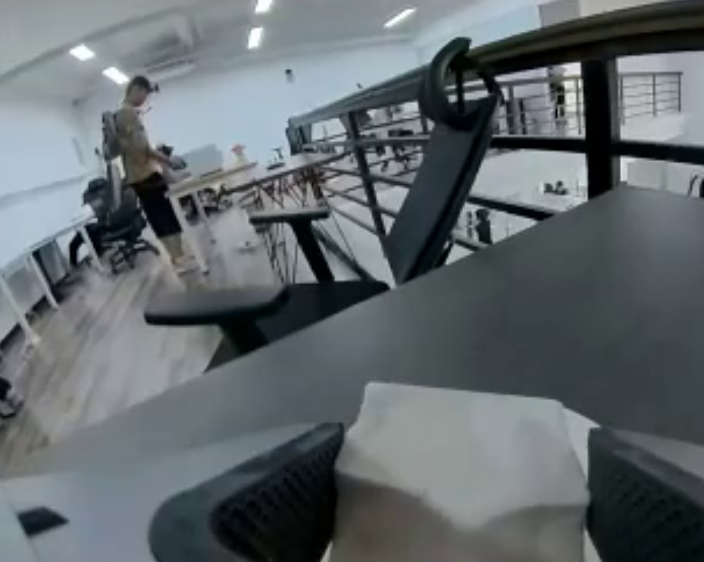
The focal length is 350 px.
| depth diff the spot at (x=198, y=284) - the spot at (x=370, y=375) | 282.9 cm |
| farther-by the spot at (x=621, y=235) vs the spot at (x=588, y=405) | 13.1 cm |
| more distant: the spot at (x=149, y=289) or the spot at (x=579, y=40) | The spot at (x=149, y=289) |
